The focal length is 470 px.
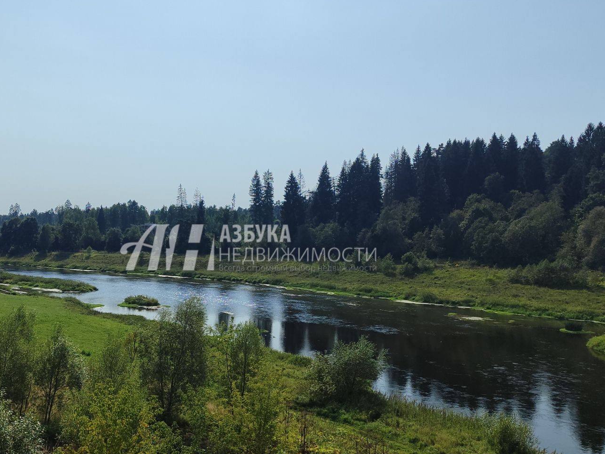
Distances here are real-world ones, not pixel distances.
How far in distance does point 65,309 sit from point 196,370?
33353mm

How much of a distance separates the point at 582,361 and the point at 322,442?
31.2 metres

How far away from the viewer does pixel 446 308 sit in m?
70.8

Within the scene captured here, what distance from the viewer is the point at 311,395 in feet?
88.3

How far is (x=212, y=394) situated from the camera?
888 inches

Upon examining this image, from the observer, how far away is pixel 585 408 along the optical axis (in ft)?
97.5

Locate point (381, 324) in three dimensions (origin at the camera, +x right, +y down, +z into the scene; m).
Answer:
(8.70, 11.16, 54.52)

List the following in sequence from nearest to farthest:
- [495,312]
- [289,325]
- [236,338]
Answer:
[236,338]
[289,325]
[495,312]

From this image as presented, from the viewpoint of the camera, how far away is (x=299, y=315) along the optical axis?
57761mm

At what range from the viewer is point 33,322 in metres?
24.1

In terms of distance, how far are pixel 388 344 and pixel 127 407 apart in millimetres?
36064

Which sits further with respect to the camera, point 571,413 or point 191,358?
point 571,413

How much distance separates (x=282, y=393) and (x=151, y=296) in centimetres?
5223

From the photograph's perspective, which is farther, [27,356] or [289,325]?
[289,325]

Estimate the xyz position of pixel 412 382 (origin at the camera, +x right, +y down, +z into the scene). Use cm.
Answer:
(739, 1072, 3297)

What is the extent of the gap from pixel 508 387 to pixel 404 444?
15.4 metres

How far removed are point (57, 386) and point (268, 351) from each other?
17.1m

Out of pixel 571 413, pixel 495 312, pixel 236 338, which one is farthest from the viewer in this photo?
pixel 495 312

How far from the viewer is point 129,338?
22883 mm

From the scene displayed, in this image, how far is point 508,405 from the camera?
96.2 ft

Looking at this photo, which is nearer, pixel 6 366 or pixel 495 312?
pixel 6 366

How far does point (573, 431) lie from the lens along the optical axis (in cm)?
2596

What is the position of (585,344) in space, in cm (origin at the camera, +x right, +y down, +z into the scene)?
(2702, 1152, 4864)
